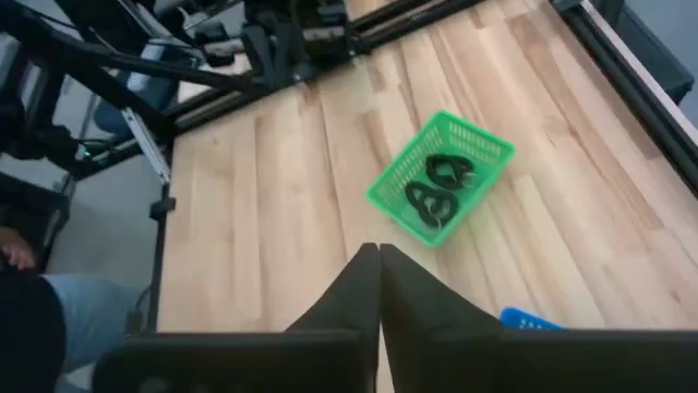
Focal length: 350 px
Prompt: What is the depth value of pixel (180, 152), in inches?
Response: ~28.3in

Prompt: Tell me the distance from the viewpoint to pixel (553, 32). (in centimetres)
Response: ~51.0cm

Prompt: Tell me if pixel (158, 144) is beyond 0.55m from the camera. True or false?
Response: True

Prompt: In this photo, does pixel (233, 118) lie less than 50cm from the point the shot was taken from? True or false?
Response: False

